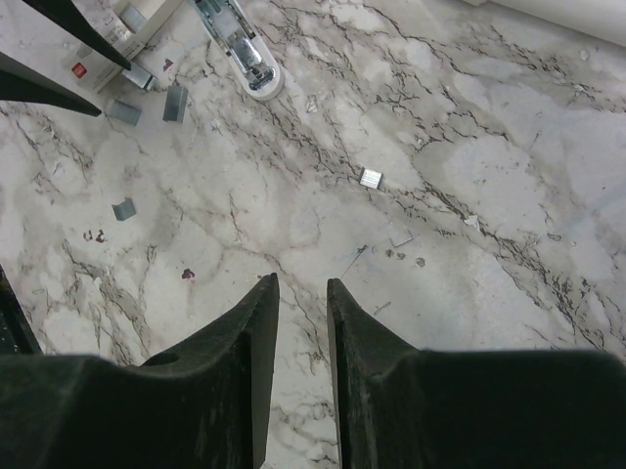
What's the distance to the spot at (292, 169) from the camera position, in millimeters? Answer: 249 mm
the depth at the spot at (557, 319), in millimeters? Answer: 208 mm
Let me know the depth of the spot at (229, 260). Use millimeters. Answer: 258 mm
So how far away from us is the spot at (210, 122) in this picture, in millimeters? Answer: 265 mm
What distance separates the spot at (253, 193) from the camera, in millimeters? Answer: 255 mm
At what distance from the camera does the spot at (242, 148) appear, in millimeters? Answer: 259 mm
